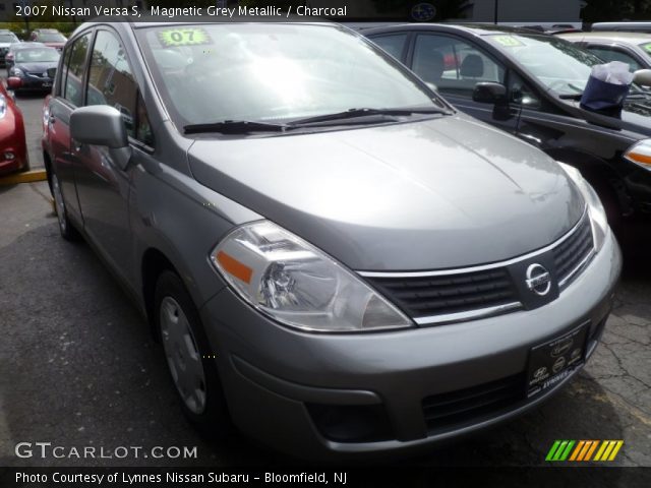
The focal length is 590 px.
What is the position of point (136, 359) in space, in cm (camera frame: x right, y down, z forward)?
(-94, 57, 294)

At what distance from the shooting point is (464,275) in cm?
180

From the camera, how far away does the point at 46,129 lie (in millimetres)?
4449

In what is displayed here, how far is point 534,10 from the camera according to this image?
1387 inches

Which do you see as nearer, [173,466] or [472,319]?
[472,319]

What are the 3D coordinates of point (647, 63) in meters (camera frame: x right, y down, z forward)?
(3.13, -1.75, 5.75)

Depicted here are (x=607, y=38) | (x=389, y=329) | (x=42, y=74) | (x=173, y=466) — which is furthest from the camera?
(x=42, y=74)

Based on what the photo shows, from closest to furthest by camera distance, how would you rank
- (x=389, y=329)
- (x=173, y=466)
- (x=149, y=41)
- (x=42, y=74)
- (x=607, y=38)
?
(x=389, y=329)
(x=173, y=466)
(x=149, y=41)
(x=607, y=38)
(x=42, y=74)

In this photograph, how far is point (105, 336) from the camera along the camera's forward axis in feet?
10.4

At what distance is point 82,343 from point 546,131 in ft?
10.4

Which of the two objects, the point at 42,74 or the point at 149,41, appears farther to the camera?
the point at 42,74

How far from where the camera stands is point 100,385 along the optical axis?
2727 mm

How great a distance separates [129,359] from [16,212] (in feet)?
10.6

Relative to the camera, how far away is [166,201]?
7.39ft

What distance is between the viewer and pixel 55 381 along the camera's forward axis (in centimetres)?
277

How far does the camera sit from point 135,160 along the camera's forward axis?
8.38ft

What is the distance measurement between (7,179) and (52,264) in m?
2.71

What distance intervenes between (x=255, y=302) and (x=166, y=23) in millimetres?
1842

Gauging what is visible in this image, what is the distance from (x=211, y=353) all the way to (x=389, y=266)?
0.67 meters

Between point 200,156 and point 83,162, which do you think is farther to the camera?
point 83,162

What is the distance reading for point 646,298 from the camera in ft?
11.6

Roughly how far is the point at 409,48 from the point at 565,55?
1.33 metres

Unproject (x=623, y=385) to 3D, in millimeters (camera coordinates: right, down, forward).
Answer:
(1339, 639, 2664)
